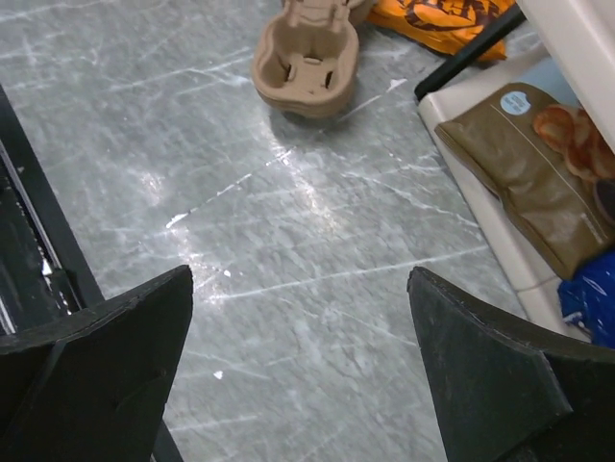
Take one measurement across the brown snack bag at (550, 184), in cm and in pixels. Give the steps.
True size ~ 18.0 cm
Opposite edges: (493, 95), (596, 255)
Size in the image = sqrt((596 - 493)**2 + (255 - 95)**2) = 190 px
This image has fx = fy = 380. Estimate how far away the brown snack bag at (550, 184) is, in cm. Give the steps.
Depth = focal length * true size / size in the image = 380 * 18.0 / 190 = 36.0 cm
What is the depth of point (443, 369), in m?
0.11
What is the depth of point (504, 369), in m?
0.07
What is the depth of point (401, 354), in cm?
38.9
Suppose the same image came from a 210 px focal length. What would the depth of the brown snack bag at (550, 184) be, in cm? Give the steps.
Depth = focal length * true size / size in the image = 210 * 18.0 / 190 = 19.9 cm
